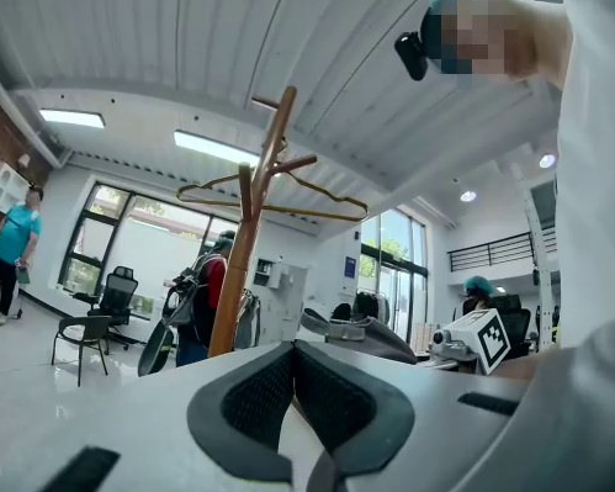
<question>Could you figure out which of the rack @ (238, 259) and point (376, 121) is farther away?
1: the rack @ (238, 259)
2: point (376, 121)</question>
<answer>2</answer>
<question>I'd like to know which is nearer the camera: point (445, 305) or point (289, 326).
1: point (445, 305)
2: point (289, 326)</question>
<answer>2</answer>
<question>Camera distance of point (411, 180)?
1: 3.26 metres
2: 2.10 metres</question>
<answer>2</answer>
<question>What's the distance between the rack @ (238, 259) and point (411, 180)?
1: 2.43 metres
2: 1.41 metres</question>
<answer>1</answer>
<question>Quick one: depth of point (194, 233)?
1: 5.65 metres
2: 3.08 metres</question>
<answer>2</answer>
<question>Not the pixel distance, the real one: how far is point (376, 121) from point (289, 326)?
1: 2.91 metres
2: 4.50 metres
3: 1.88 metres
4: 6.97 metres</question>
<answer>1</answer>
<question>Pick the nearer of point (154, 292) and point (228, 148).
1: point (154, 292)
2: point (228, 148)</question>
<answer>2</answer>
